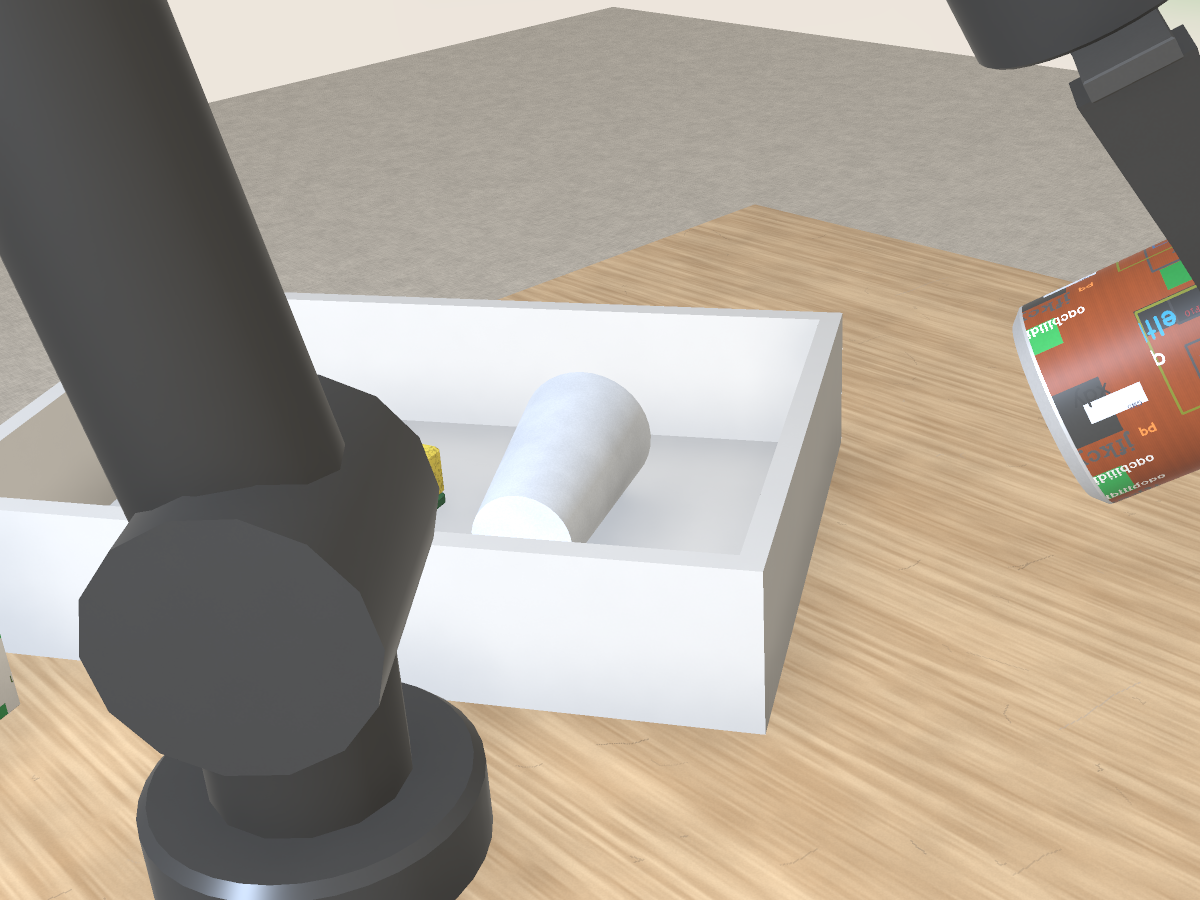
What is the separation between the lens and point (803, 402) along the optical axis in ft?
2.262

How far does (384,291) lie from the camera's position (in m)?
3.661

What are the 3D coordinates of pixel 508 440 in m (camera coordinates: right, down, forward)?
(-0.051, -0.005, 0.837)

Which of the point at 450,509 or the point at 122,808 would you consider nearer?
the point at 122,808

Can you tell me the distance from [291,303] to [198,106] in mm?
428

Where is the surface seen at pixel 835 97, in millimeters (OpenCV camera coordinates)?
(792, -1186, 5075)

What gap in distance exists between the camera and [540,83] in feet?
18.129

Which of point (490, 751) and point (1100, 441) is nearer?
point (1100, 441)

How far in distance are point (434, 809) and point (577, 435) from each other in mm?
234

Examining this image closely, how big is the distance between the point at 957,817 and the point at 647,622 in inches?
5.30

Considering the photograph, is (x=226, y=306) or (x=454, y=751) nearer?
(x=226, y=306)

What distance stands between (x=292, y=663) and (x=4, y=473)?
324mm

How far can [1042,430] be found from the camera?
0.814 meters

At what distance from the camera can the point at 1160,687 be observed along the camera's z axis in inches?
23.84

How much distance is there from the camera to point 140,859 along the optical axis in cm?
55.1

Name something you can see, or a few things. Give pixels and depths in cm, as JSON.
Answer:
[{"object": "cup", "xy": [566, 461], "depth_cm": 68.5}]

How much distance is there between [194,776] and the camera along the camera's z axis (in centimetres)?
53.7

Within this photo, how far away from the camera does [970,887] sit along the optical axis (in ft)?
1.683
